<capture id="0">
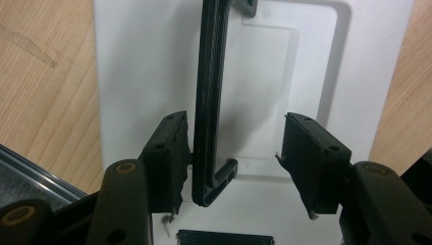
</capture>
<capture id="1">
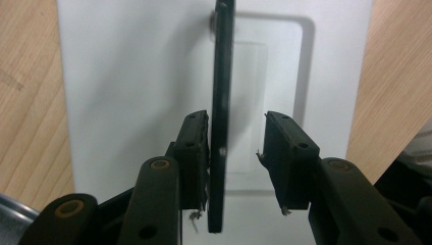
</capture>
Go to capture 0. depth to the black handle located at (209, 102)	8.2 centimeters
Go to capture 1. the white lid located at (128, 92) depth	15.0 centimeters
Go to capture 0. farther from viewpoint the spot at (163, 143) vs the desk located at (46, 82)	the desk located at (46, 82)
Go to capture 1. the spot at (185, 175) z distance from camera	7.6 centimeters
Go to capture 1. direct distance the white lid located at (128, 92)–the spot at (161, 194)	10.8 centimeters
